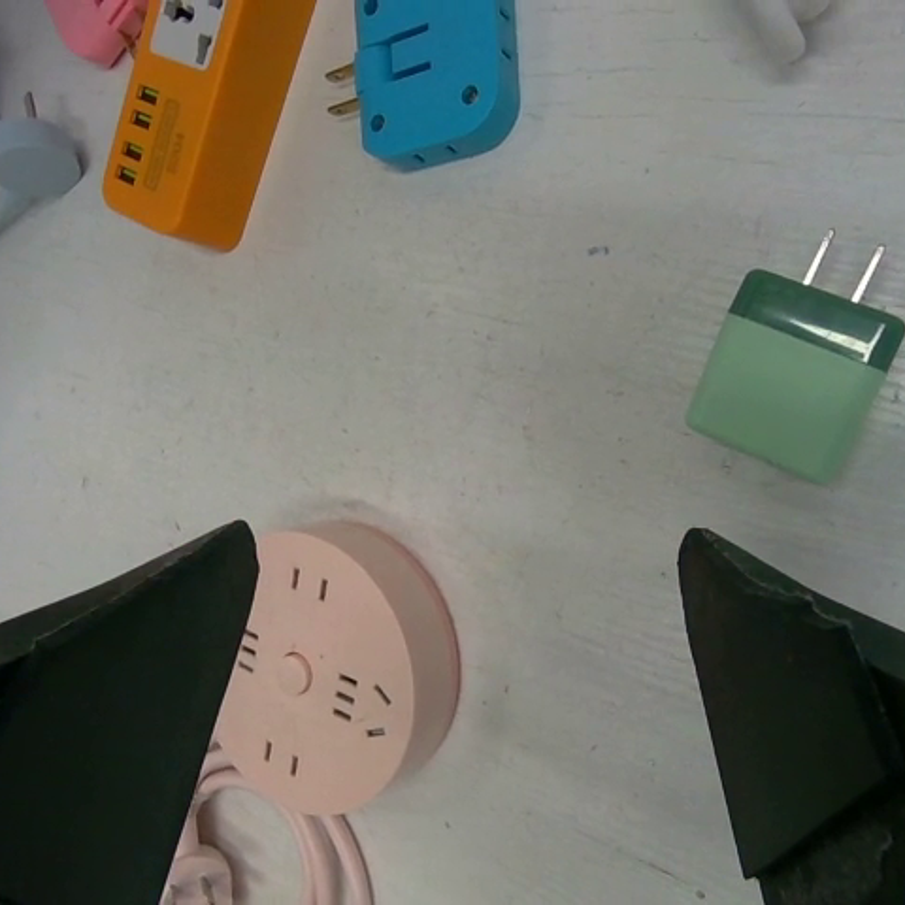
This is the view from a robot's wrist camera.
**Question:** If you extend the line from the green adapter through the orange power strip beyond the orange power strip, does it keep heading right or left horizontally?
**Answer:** Left

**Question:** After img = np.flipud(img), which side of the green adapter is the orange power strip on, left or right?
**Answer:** Left

